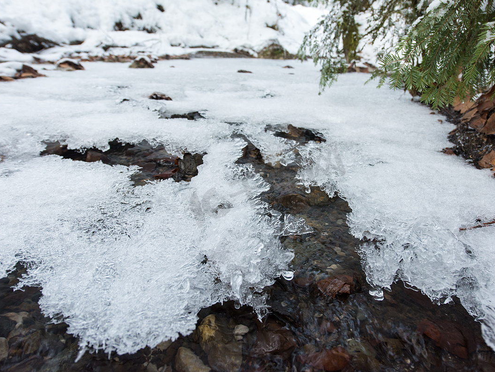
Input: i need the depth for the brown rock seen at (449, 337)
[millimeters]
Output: roughly 338 mm
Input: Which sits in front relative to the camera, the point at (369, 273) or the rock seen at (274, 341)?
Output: the rock seen at (274, 341)
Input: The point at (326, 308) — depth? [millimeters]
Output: roughly 369 mm
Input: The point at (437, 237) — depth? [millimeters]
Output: roughly 416 mm
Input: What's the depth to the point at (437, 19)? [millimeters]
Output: roughly 501 mm
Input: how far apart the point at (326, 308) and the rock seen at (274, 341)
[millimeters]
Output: roughly 75 mm
